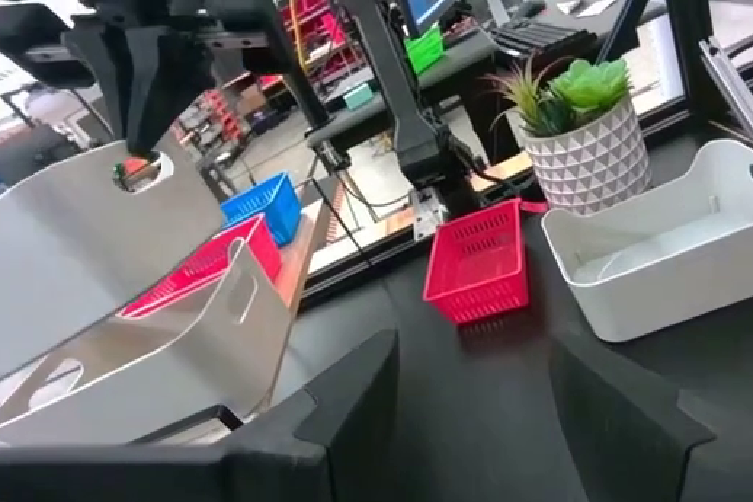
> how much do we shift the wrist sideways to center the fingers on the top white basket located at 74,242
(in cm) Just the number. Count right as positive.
-20.3
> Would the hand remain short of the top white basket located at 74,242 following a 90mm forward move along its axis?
yes
